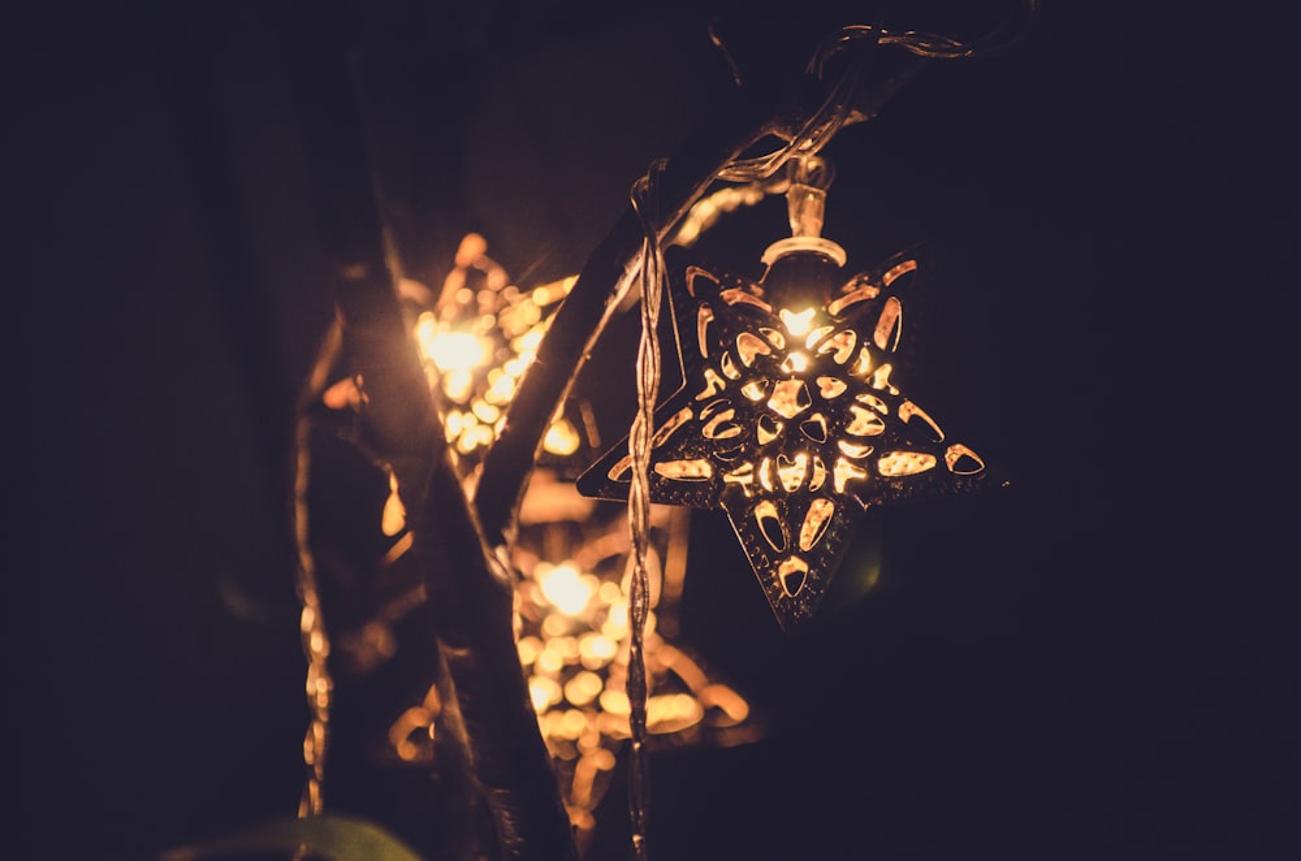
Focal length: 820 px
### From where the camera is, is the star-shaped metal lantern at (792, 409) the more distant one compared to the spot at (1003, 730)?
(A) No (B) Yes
A

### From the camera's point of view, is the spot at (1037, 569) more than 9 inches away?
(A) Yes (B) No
B

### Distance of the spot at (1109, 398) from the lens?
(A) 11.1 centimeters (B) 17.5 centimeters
B

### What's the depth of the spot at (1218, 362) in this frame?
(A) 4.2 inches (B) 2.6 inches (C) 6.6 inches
C

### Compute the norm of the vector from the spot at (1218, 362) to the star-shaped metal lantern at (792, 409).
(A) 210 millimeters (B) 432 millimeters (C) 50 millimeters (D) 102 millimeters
D

